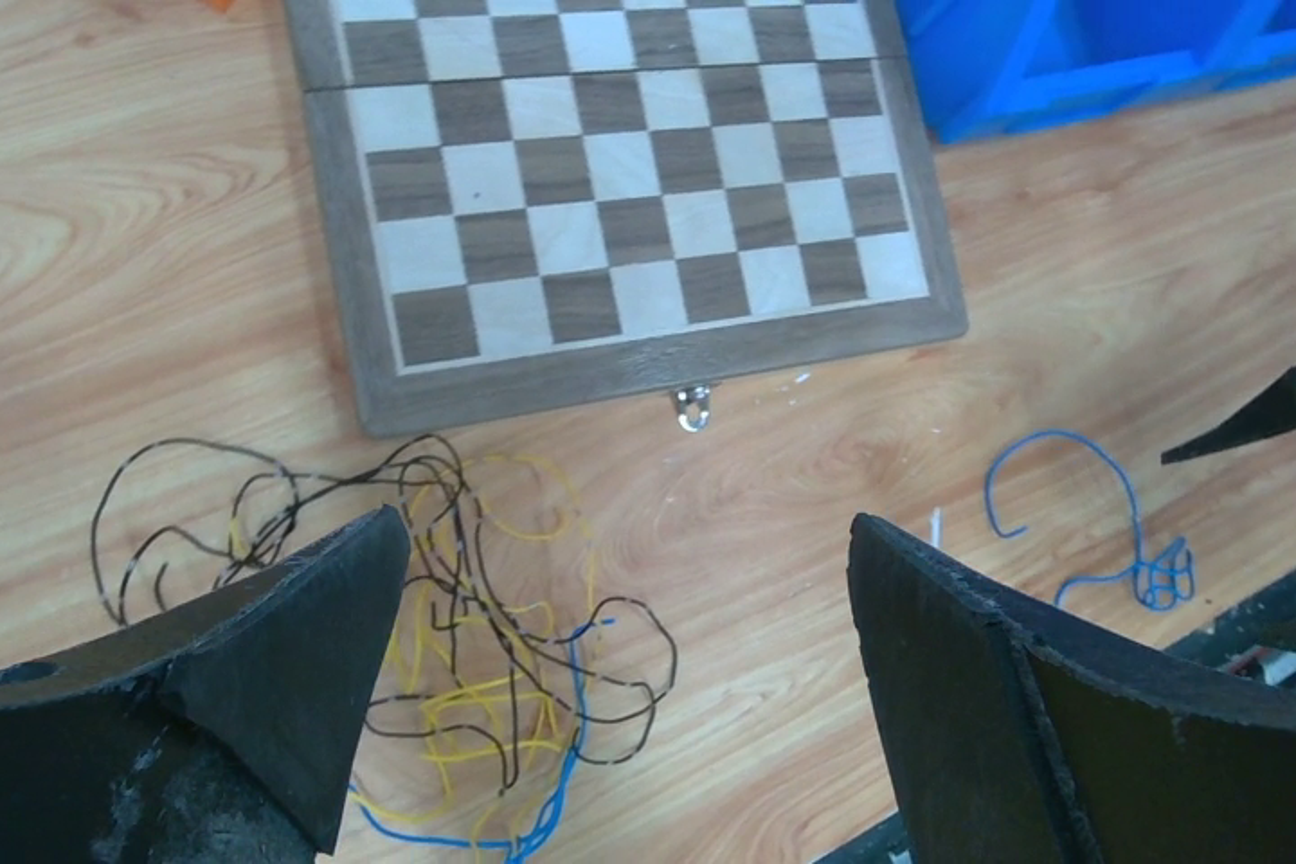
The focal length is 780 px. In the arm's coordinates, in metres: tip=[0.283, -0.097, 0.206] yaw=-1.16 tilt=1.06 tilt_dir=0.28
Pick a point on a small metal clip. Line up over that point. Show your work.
Small metal clip: pixel (692, 396)
Where the gripper would land: (521, 546)
Error right in the picture: about 0.076 m
Error up in the picture: about 0.070 m
Picture right, in the arm's axes = (cos(yaw), sin(yaw)) = (cos(-1.16), sin(-1.16)) = (0.399, -0.917)
Picture up, in the arm's axes = (-sin(yaw), cos(yaw)) = (0.917, 0.399)
Move = error right * picture right + error up * picture up = 0.076 * (0.399, -0.917) + 0.070 * (0.917, 0.399) = (0.095, -0.042) m
Goal = tip + move = (0.283, -0.097) + (0.095, -0.042) = (0.378, -0.139) m
Distance to move = sqrt(0.095^2 + (-0.042)^2) = 0.104 m
Lined up before moving (within 0.02 m)? 0.104 >= 0.02, so no
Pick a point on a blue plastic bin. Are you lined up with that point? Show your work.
Blue plastic bin: pixel (1196, 40)
Where the gripper would land: (521, 546)
Error right in the picture: about 0.330 m
Error up in the picture: about 0.260 m
Picture right, in the arm's axes = (cos(yaw), sin(yaw)) = (cos(-1.16), sin(-1.16)) = (0.399, -0.917)
Picture up, in the arm's axes = (-sin(yaw), cos(yaw)) = (0.917, 0.399)
Move = error right * picture right + error up * picture up = 0.330 * (0.399, -0.917) + 0.260 * (0.917, 0.399) = (0.370, -0.199) m
Goal = tip + move = (0.283, -0.097) + (0.370, -0.199) = (0.653, -0.296) m
Distance to move = sqrt(0.370^2 + (-0.199)^2) = 0.420 m
Lined up (within 0.02 m)? 0.420 >= 0.02, so no
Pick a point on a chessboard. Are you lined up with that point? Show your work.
Chessboard: pixel (634, 207)
Where the gripper would land: (521, 546)
Error right in the picture: about 0.043 m
Error up in the picture: about 0.148 m
Picture right, in the arm's axes = (cos(yaw), sin(yaw)) = (cos(-1.16), sin(-1.16)) = (0.399, -0.917)
Picture up, in the arm's axes = (-sin(yaw), cos(yaw)) = (0.917, 0.399)
Move = error right * picture right + error up * picture up = 0.043 * (0.399, -0.917) + 0.148 * (0.917, 0.399) = (0.153, 0.020) m
Goal = tip + move = (0.283, -0.097) + (0.153, 0.020) = (0.436, -0.077) m
Distance to move = sqrt(0.153^2 + 0.020^2) = 0.154 m
Lined up (within 0.02 m)? 0.154 >= 0.02, so no
